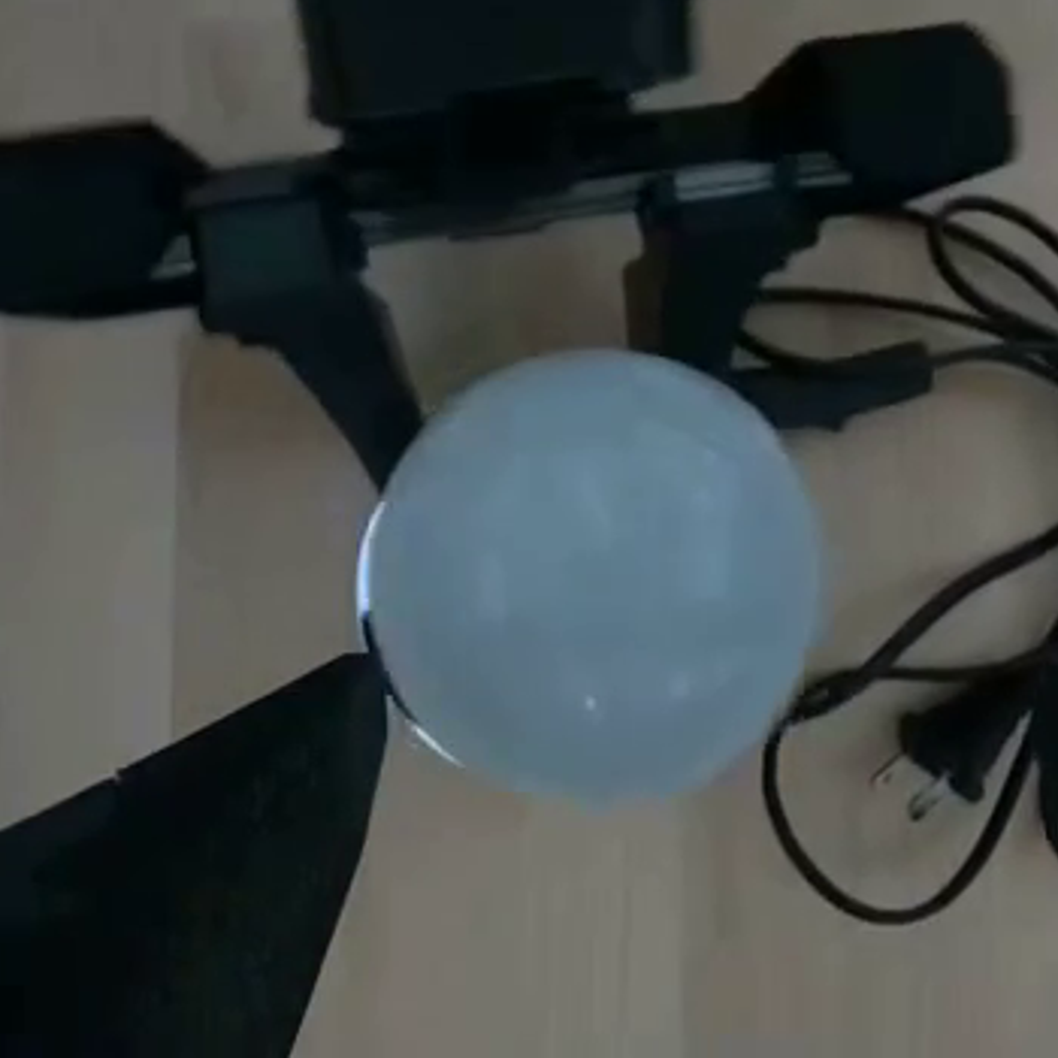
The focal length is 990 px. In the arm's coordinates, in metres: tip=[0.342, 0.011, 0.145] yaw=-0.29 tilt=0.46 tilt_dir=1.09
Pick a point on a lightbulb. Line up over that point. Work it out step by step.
Lightbulb: pixel (587, 578)
Where the gripper would land: (701, 682)
Gap right in the image ~ -0.014 m
Gap up in the image ~ 0.012 m
Image right, in the arm's axes = (cos(yaw), sin(yaw)) = (cos(-0.29), sin(-0.29)) = (0.958, -0.286)
Image up, in the arm's axes = (-sin(yaw), cos(yaw)) = (0.286, 0.958)
Move = gap right * image right + gap up * image up = -0.014 * (0.958, -0.286) + 0.012 * (0.286, 0.958) = (-0.010, 0.015) m
Goal = tip + move = (0.342, 0.011) + (-0.010, 0.015) = (0.332, 0.026) m
Length of the move = sqrt((-0.010)**2 + 0.015**2) = 0.018 m
Lined up already (within 0.02 m)? 0.018 < 0.02, so yes
